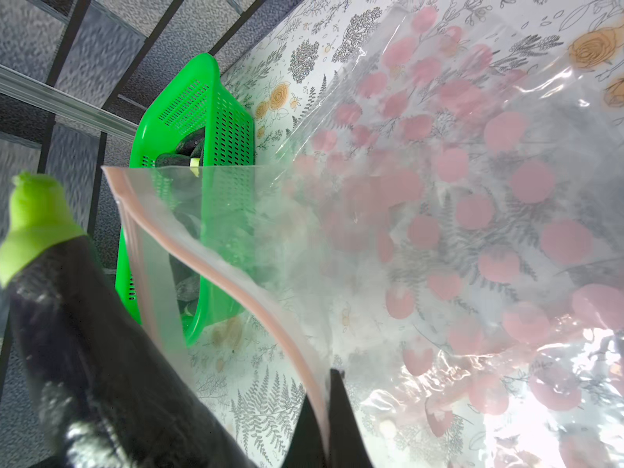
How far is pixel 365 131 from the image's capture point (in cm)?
30.2

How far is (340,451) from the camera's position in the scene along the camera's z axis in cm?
6.1

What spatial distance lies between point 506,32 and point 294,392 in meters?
0.396

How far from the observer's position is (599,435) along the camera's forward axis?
15.5 cm

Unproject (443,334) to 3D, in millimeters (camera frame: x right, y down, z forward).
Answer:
(112, 80, 218)

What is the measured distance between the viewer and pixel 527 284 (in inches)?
7.43

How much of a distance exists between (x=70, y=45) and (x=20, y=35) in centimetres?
7.0

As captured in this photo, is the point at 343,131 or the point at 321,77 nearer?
the point at 343,131

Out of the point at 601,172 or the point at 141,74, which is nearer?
the point at 601,172

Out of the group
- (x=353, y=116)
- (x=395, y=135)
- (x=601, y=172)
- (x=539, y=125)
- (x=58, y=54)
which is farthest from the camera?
(x=58, y=54)

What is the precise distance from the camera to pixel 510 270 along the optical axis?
0.197 metres

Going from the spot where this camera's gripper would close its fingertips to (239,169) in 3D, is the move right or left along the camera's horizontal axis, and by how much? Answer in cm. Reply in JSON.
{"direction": "left", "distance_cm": 10.8}

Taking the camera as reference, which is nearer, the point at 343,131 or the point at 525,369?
the point at 525,369

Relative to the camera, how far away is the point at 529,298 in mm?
187

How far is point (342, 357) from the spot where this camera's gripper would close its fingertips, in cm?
19.4

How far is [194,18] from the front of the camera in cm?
47.8

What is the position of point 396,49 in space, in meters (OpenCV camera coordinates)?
(0.096, -0.194, 0.294)

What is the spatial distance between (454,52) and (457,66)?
0.016 meters

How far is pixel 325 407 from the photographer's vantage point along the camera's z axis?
0.245 ft

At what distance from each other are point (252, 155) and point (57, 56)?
462 mm

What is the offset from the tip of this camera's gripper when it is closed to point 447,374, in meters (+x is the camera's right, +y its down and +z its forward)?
(0.108, 0.057, 0.117)

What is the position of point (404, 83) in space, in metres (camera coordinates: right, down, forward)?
(0.101, -0.152, 0.280)

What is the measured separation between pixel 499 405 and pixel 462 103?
0.237 m

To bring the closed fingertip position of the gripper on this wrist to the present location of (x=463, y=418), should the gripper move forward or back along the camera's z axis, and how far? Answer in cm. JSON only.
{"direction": "forward", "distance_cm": 10.6}

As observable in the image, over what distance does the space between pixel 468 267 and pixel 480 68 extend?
17.0 cm

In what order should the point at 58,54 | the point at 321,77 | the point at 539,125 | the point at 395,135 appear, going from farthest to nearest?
the point at 58,54 → the point at 321,77 → the point at 395,135 → the point at 539,125

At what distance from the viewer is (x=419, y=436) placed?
0.217 metres
